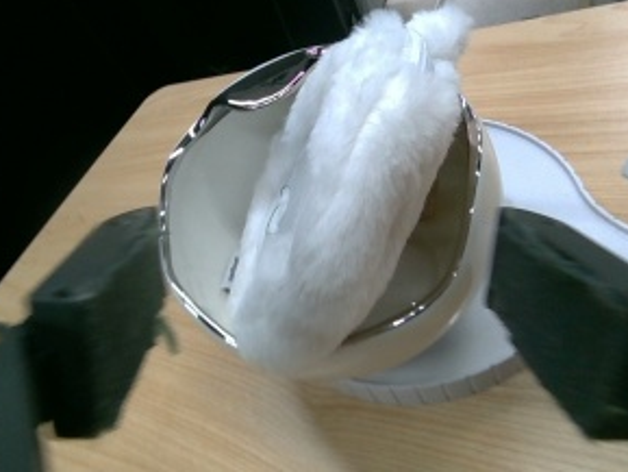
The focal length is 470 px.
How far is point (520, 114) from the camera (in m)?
0.28
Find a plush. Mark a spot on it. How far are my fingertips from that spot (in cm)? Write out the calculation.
Where the fingertips would meet: pixel (325, 238), depth ~ 11.2 cm
Plush: pixel (363, 140), depth ~ 11.0 cm
Ahead = object depth - fingertip depth = 11.0 - 11.2 = -0.2 cm
Right of the fingertips ~ 0.9 cm
Down from the fingertips ~ -2.3 cm
Distance = sqrt(ahead**2 + right**2 + down**2) = sqrt((-0.2)**2 + 0.9**2 + (-2.3)**2) = 2.5 cm
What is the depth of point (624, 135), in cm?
23.8
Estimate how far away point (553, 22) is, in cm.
32.1
